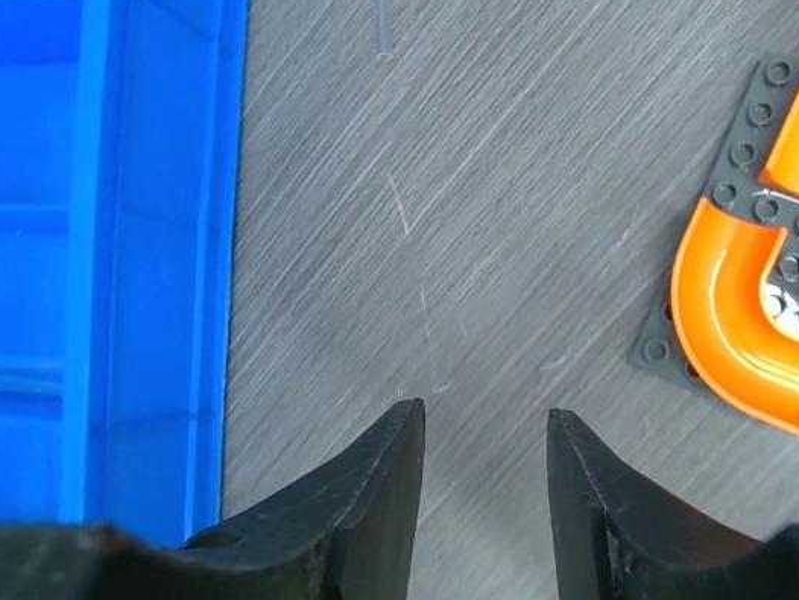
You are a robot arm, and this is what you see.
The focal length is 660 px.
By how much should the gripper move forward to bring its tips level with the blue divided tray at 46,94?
8.6 inches
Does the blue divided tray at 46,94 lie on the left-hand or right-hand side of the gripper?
left
